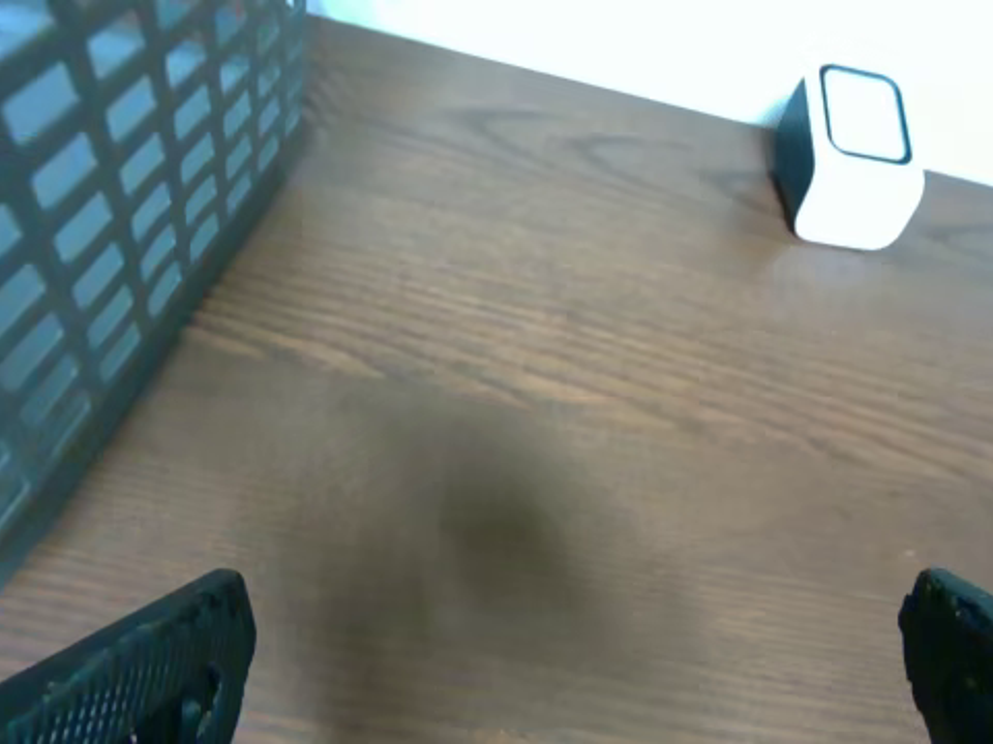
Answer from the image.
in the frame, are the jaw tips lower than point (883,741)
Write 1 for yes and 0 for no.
0.

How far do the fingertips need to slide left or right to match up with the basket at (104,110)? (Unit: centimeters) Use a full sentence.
Lining my fingers up with the basket at (104,110) takes a sideways move of 14.8 cm left.

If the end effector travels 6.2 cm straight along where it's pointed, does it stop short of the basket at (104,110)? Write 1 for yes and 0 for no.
1

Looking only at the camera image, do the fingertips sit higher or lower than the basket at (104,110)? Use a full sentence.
The fingertips are lower in the camera image.

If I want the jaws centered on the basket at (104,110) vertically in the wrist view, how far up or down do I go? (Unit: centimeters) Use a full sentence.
In the gripper frame, the vertical correction needed to align with the basket at (104,110) is 5.4 cm up.

